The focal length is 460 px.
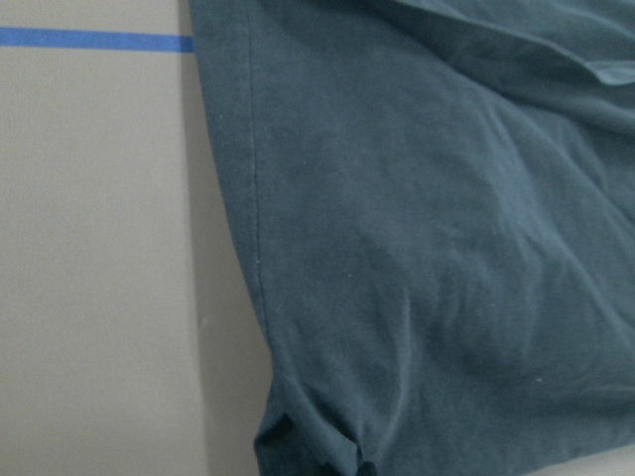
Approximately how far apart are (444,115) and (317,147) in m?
0.072

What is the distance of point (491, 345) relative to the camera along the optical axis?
0.207 meters

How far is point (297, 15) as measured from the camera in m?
0.242

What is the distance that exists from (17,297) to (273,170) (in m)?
0.112

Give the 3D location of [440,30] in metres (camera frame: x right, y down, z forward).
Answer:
(0.066, -0.114, 0.250)

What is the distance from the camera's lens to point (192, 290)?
188 millimetres

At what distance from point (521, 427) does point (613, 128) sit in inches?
7.25

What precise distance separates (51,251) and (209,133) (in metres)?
0.082

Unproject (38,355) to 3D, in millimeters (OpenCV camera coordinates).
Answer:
(-100, 41, 165)

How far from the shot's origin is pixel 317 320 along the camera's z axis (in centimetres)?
18.6

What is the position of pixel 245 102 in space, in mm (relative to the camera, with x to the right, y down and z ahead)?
(-34, -66, 219)

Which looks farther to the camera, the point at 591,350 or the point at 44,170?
the point at 591,350

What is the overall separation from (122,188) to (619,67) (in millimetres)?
297

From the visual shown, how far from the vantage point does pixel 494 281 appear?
21.3cm

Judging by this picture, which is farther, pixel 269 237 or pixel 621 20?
pixel 621 20

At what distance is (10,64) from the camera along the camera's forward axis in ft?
0.646

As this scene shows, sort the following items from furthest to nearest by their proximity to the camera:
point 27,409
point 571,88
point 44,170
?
point 571,88 > point 44,170 > point 27,409

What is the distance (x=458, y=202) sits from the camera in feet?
0.728

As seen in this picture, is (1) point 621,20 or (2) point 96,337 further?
(1) point 621,20

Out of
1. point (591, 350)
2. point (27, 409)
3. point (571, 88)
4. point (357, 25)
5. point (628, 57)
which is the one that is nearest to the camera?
point (27, 409)

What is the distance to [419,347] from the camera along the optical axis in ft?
0.653

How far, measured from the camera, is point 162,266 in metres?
0.188

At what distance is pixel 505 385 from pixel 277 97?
0.172 metres
